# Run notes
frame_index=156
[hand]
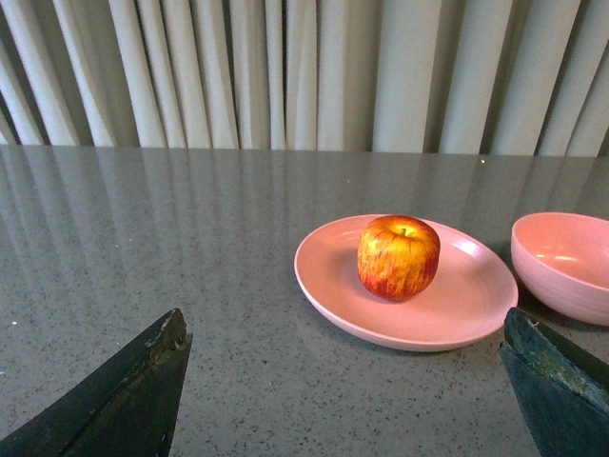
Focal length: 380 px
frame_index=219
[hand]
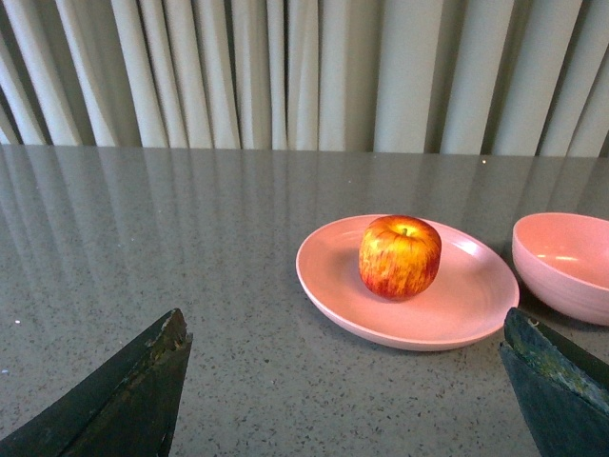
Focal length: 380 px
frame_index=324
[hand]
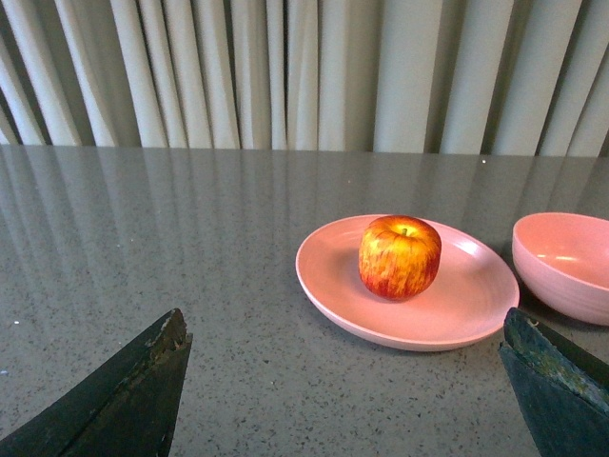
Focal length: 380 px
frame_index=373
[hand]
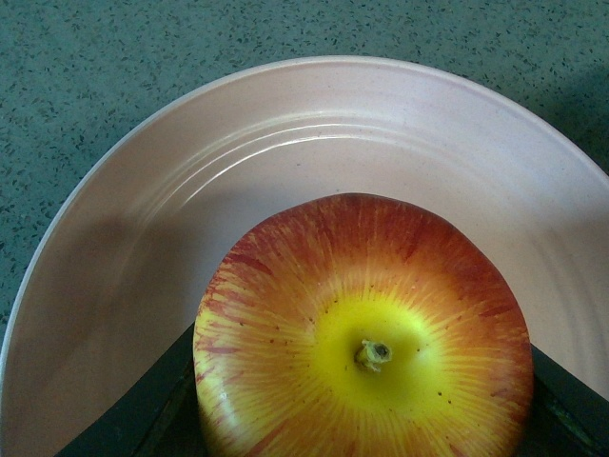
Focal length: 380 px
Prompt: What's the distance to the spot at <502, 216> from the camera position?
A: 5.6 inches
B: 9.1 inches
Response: A

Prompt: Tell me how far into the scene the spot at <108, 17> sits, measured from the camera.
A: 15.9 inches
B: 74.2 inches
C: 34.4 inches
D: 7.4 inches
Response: D

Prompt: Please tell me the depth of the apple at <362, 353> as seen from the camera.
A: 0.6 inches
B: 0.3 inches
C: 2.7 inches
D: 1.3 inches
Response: C

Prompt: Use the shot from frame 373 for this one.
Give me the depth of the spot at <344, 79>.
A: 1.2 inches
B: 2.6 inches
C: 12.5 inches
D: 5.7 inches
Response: D

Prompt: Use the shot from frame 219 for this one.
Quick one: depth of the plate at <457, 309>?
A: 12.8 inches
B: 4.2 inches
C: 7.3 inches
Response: A

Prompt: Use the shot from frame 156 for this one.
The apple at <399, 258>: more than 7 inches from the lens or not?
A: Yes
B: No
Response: A

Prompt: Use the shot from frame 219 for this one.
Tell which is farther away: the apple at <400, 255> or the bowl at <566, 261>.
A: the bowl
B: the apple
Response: A

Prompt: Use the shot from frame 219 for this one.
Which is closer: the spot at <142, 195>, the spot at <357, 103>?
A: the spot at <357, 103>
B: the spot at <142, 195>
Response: B

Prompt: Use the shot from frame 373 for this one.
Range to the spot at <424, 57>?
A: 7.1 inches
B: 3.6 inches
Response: A

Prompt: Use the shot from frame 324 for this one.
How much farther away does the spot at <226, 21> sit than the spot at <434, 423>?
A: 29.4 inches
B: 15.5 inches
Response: B

